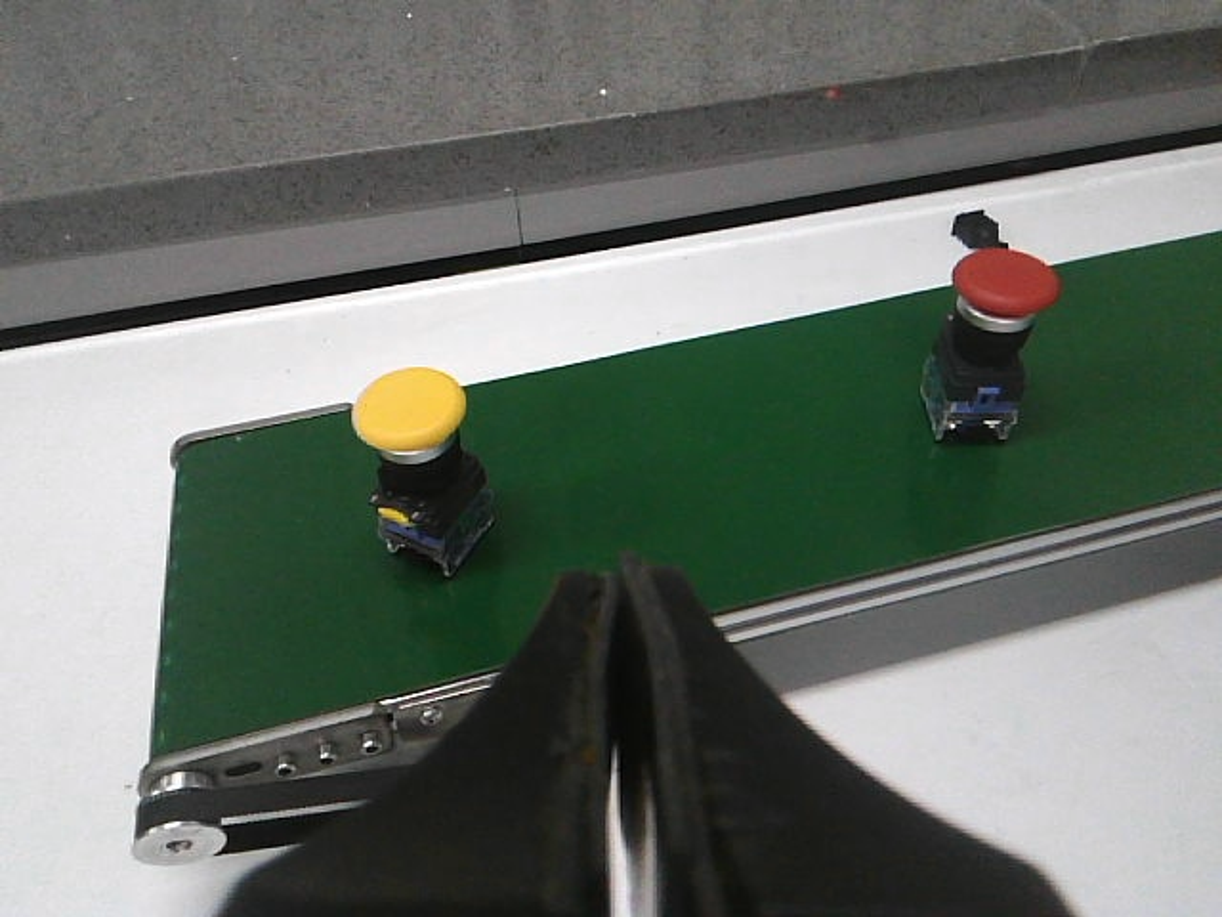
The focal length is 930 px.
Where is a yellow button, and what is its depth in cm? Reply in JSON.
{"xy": [409, 409], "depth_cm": 31.0}
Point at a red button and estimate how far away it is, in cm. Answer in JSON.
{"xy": [1003, 281], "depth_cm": 35.0}
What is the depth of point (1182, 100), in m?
0.663
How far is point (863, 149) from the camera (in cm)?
62.4
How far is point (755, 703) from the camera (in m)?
0.083
